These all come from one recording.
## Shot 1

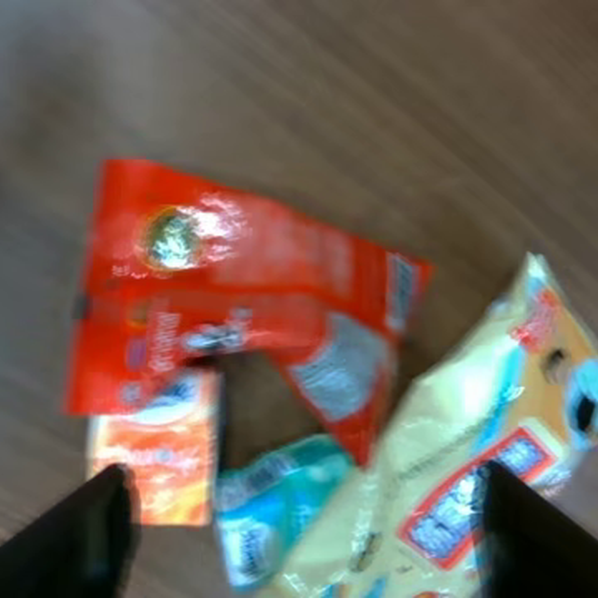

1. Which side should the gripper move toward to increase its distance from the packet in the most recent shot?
Right.
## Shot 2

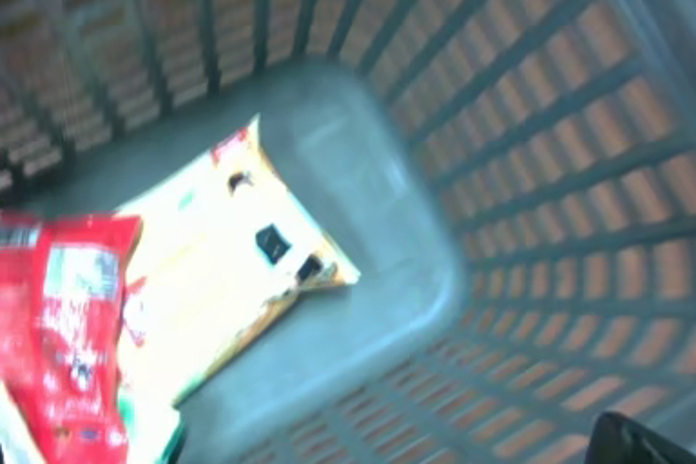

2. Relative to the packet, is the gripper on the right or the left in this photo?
Right.
